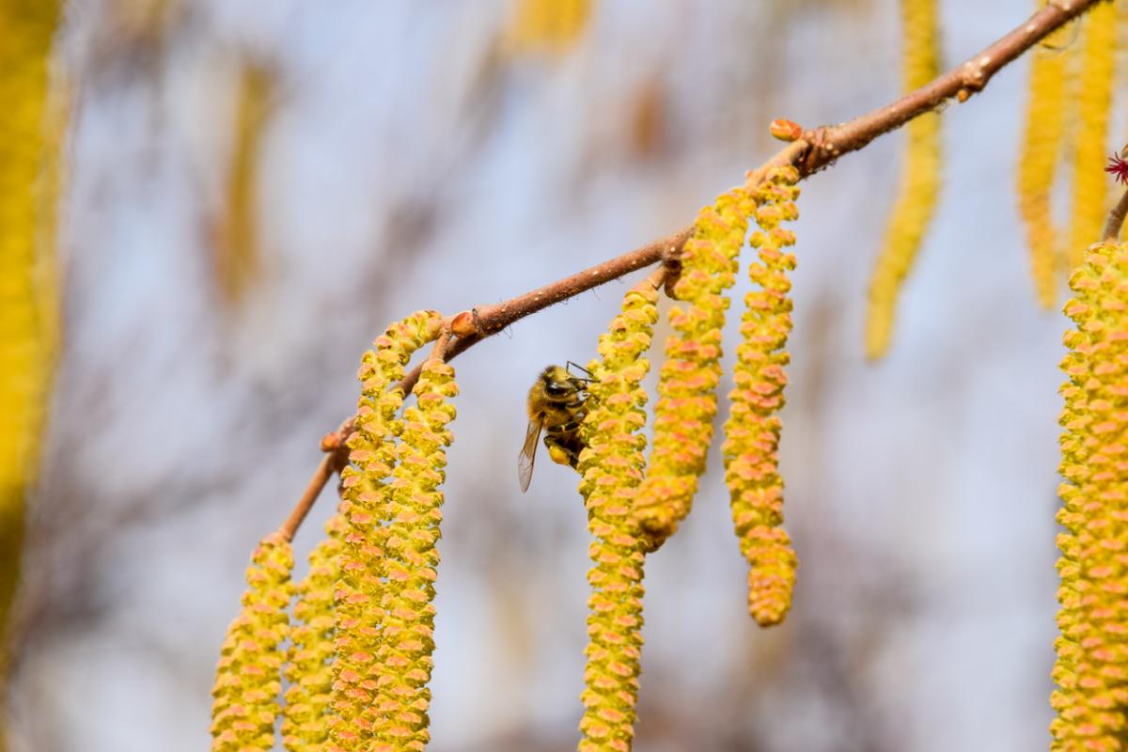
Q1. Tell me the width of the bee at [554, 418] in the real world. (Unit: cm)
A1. 0.6 cm

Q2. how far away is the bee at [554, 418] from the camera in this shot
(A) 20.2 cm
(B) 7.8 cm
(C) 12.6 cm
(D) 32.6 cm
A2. A

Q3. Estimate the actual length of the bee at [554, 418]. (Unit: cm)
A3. 1.4 cm

